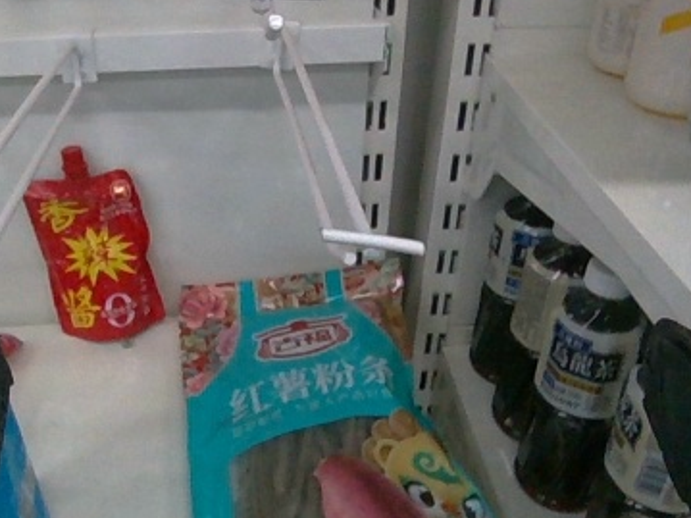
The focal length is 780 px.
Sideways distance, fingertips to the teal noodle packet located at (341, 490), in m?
Right by 0.050 metres.
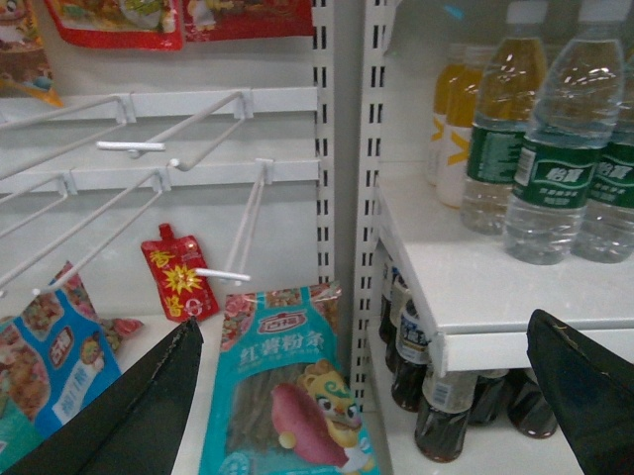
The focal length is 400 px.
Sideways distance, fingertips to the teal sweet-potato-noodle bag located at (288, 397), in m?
Left by 0.051 metres.
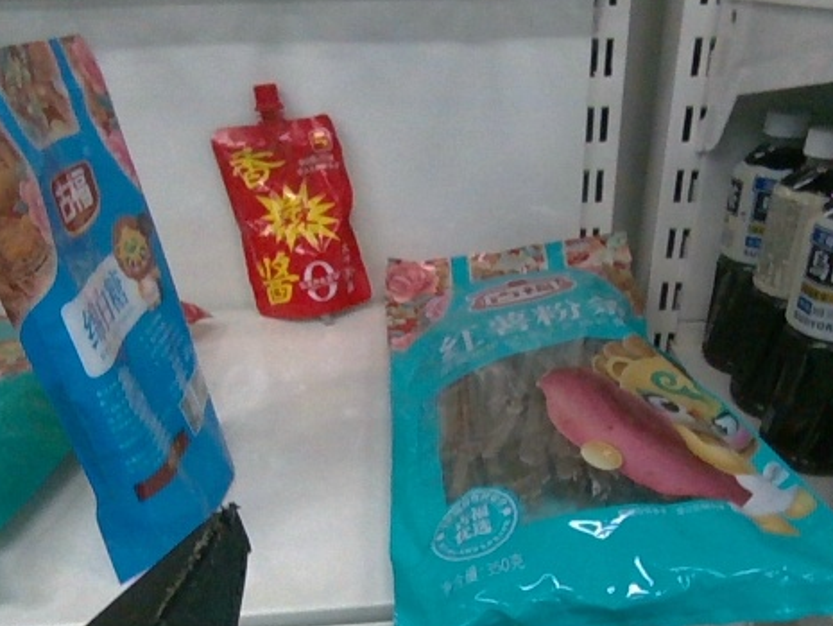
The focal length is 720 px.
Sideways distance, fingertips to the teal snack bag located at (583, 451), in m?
Right by 0.046 metres.
